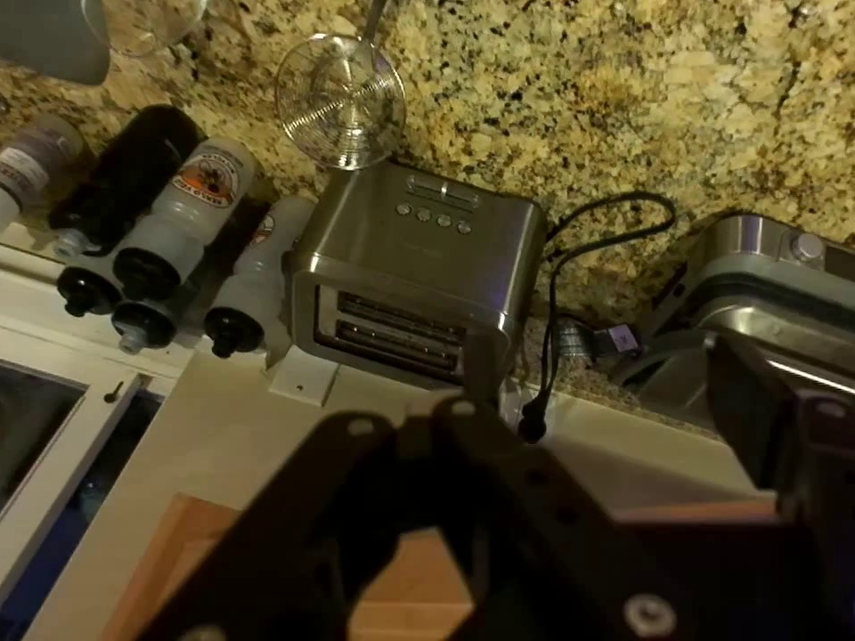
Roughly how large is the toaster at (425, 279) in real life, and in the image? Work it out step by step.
Actual span ~ 25.3 cm
Edge pixels: (296, 244), (527, 307)
Apparent span = sqrt((527 - 296)**2 + (307 - 244)**2) = 239 px
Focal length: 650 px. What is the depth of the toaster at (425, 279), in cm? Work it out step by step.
Depth = focal length * actual span / apparent span = 650 * 25.3 / 239 = 68.8 cm
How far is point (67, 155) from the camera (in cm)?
83.7
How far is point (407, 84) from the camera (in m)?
0.703
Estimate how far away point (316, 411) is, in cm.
81.8
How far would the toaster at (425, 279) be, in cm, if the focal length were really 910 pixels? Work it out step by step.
Depth = focal length * actual span / apparent span = 910 * 25.3 / 239 = 96.3 cm
